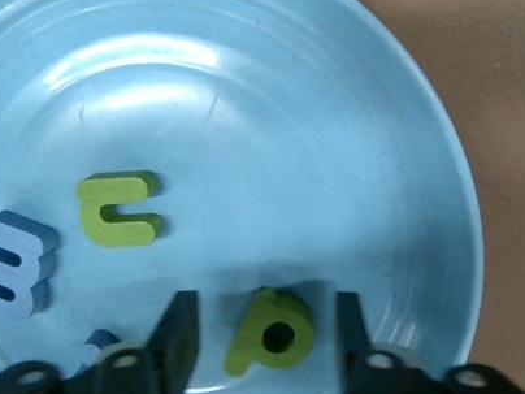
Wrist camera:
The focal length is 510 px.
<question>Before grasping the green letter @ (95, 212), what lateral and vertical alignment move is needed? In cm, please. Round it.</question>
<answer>5 left and 4 up</answer>
